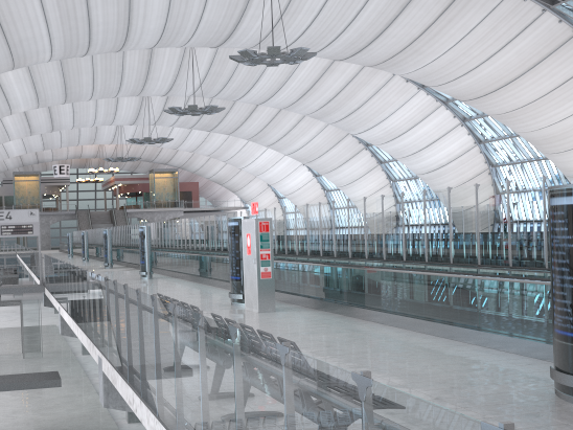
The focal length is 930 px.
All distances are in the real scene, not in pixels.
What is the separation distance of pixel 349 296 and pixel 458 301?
4.14 m

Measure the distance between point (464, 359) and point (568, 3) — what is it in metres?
39.4

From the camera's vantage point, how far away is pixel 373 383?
127 inches

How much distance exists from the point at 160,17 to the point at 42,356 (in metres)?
19.5

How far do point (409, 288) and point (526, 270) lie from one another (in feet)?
5.91

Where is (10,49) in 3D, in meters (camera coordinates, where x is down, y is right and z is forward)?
(-8.05, -13.43, 44.88)

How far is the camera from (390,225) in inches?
732

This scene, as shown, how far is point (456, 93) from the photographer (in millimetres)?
55947

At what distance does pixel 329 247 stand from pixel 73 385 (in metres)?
22.3

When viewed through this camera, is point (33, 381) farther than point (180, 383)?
Yes

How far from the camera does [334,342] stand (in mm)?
12785

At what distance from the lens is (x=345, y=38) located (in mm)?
50294

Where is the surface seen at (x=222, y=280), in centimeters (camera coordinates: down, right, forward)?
(186, -182, 2606)

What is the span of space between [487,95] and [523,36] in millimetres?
5684

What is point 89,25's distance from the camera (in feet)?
147

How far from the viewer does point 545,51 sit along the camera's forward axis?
50.1 meters

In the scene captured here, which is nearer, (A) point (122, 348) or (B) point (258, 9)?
(A) point (122, 348)

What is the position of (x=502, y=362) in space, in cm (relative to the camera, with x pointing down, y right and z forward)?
(166, 242, 1049)

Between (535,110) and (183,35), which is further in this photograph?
(535,110)

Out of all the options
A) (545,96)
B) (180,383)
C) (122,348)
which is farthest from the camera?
(545,96)

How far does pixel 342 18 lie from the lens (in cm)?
4824

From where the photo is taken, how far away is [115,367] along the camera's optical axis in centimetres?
1091

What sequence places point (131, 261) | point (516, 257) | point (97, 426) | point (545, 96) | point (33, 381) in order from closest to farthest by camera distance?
1. point (516, 257)
2. point (33, 381)
3. point (97, 426)
4. point (131, 261)
5. point (545, 96)
